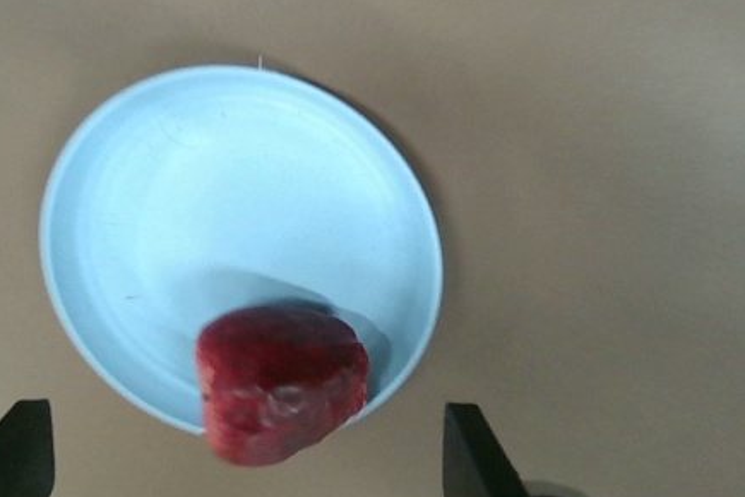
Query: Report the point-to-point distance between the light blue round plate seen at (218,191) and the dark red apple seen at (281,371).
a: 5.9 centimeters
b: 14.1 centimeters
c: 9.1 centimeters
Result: c
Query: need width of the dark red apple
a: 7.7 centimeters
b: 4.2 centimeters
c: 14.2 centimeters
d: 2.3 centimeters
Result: a
